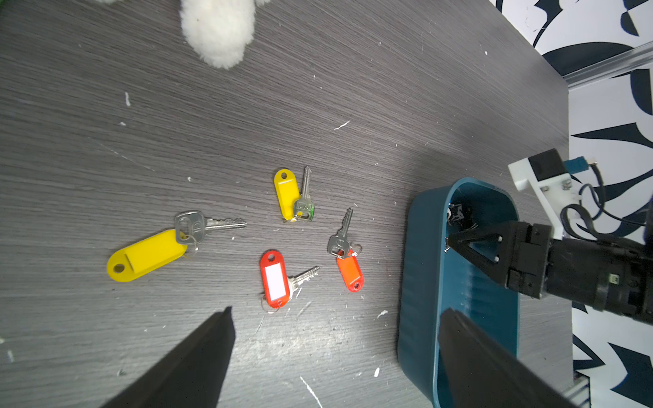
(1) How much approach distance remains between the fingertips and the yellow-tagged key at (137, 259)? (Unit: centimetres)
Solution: 6.7 centimetres
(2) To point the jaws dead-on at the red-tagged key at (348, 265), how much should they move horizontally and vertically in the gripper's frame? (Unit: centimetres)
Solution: right: 1.9 centimetres; down: 8.9 centimetres
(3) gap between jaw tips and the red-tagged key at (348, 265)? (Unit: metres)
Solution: 0.159 metres
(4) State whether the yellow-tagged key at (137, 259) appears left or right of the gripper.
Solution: left
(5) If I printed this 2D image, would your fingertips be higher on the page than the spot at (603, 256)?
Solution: no
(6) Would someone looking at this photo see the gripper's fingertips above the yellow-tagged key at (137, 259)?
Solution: no
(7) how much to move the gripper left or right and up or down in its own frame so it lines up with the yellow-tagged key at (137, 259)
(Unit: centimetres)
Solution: left: 14.1 centimetres; down: 2.5 centimetres
